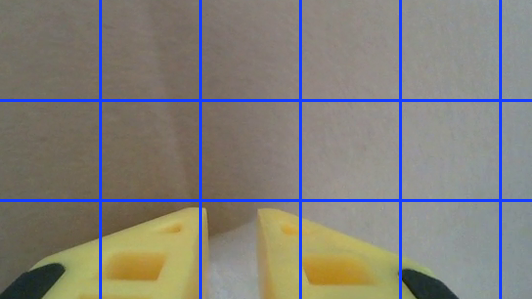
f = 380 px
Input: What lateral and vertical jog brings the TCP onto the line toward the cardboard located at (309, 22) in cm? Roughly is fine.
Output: Right: 2 cm, up: 4 cm
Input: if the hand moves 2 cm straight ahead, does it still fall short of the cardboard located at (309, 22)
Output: Yep
